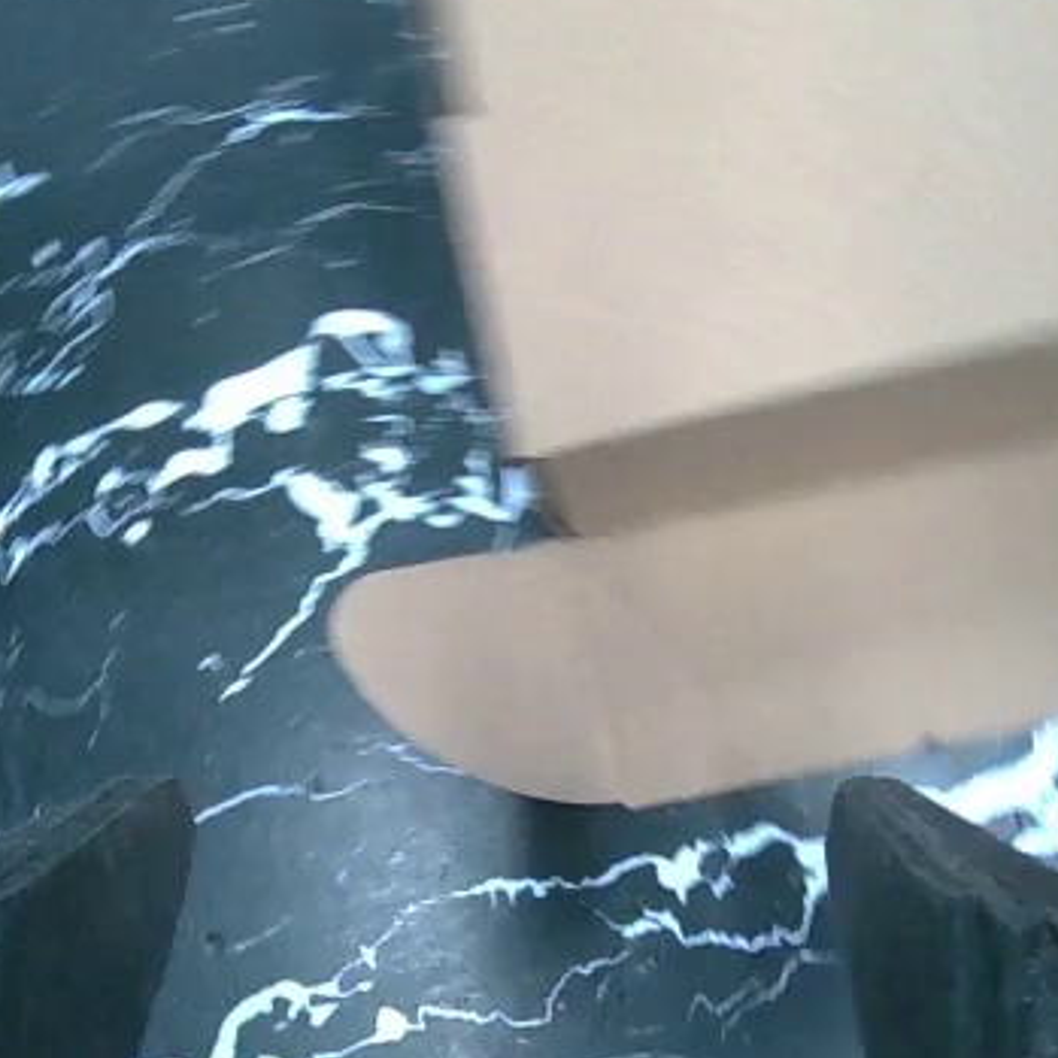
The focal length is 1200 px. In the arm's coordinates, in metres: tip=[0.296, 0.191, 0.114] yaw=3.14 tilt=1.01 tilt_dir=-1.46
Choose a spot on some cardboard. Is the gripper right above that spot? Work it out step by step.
Cardboard: at (1007, 325)
Where the gripper would land: (599, 808)
Gap right in the image ≈ 0.073 m
Gap up in the image ≈ 0.073 m
Image right, in the arm's axes = (cos(yaw), sin(yaw)) = (cos(3.14), sin(3.14)) = (-1.000, 0.002)
Image up, in the arm's axes = (-sin(yaw), cos(yaw)) = (-0.002, -1.000)
Move = gap right × image right + gap up × image up = 0.073 × (-1.000, 0.002) + 0.073 × (-0.002, -1.000) = (-0.073, -0.073) m
New position = tip + move = (0.296, 0.191) + (-0.073, -0.073) = (0.223, 0.118) m
Distance to move = √((-0.073)² + (-0.073)²) = 0.103 m
Lined up (within 0.02 m)? 0.103 ≥ 0.02, so no
